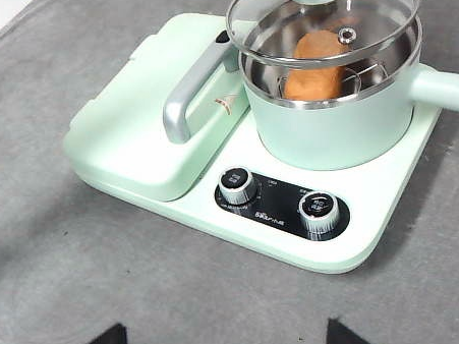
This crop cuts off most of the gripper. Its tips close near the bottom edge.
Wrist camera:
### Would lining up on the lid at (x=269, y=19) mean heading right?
yes

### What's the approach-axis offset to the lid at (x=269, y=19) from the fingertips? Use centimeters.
36.7 centimeters

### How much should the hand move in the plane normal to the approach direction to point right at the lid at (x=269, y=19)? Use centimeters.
right 4.2 centimeters, up 9.7 centimeters

